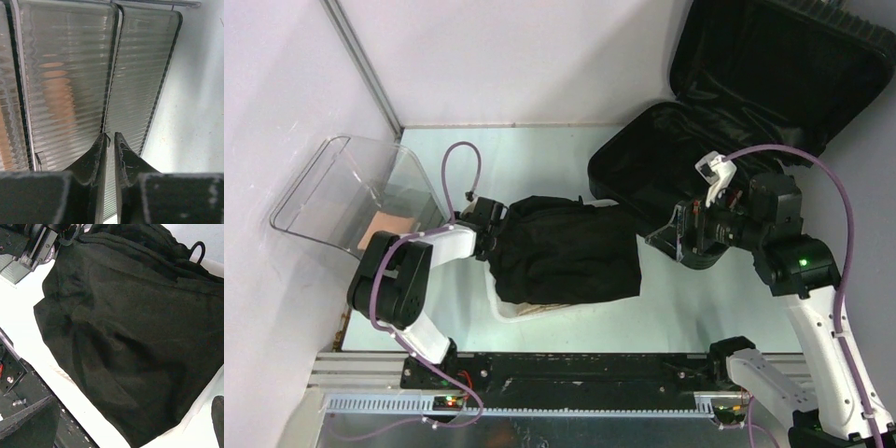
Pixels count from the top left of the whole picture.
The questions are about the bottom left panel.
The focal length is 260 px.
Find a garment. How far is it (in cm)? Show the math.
Pixel: (143, 338)
Edge pixels: (80, 389), (186, 248)
Span in the image = √((186 - 80)² + (389 - 248)²) = 176 px
Physical span ≈ 24.7 cm
Distance from the camera = focal length × physical span / span in the image = 260 × 24.7 / 176 = 36.5 cm
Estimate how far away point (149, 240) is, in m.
0.358
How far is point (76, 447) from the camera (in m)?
0.488
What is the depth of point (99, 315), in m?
0.365
